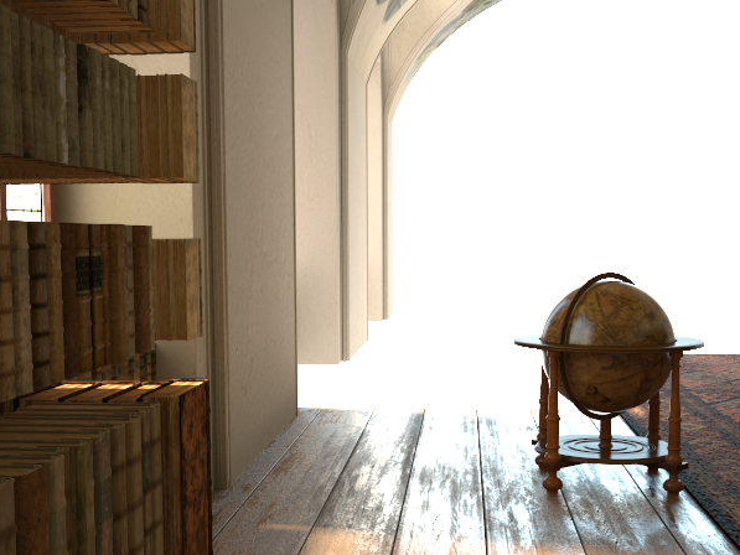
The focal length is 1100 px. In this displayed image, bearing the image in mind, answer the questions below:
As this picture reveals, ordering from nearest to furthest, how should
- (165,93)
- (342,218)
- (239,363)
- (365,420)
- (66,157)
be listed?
(66,157) < (165,93) < (239,363) < (365,420) < (342,218)

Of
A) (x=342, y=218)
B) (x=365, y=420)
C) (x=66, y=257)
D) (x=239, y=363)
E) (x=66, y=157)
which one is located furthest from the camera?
(x=342, y=218)

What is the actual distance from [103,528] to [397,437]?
710 centimetres

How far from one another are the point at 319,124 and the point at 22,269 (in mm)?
13022

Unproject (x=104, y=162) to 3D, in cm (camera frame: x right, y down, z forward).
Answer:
(-59, -25, 244)

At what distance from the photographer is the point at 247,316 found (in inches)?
320

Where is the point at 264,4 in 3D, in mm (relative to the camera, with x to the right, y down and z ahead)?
(-847, -2186, 8956)

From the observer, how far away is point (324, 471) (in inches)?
311

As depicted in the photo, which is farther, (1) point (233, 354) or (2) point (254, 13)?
(2) point (254, 13)

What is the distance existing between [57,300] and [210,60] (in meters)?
5.48

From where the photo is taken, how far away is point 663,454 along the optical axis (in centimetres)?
730

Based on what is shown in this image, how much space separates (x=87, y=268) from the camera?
2.17m

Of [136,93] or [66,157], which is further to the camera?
[136,93]

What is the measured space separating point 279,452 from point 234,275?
169 cm

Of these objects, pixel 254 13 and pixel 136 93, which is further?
pixel 254 13

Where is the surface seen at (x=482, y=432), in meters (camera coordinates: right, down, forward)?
(0.98, 1.35, 9.49)

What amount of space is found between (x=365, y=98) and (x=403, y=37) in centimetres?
482

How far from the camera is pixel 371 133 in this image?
2253 cm

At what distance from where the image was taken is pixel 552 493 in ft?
23.6

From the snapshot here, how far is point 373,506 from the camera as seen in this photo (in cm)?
686

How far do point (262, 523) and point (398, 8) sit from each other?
41.3ft

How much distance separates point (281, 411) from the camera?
31.7 ft

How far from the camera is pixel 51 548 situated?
1974mm
